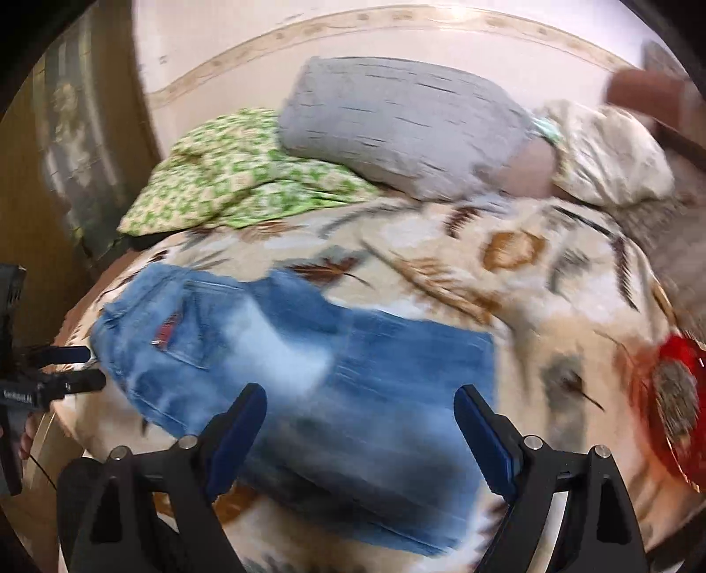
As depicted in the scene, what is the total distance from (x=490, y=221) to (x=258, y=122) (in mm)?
605

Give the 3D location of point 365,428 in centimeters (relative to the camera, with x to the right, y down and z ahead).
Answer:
(0.5, 8.1, 17.3)

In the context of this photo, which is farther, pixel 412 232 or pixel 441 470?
pixel 412 232

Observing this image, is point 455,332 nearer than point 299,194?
Yes

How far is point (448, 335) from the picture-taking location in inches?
8.62

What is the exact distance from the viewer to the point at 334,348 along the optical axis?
23.1cm

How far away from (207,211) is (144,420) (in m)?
0.462

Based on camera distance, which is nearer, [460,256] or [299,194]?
[460,256]

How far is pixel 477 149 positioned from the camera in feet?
1.366

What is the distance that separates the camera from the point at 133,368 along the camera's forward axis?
0.192 m

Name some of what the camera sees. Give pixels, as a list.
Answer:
- pale wall (353,39)

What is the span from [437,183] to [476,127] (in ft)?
0.543

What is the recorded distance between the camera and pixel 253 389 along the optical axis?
0.103 meters

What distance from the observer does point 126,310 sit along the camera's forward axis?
0.245 meters

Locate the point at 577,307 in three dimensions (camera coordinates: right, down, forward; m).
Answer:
(0.286, -0.003, 0.267)

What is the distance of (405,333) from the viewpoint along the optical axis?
227 millimetres

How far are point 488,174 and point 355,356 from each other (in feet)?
1.543

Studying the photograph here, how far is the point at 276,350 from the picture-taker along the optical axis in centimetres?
24.3
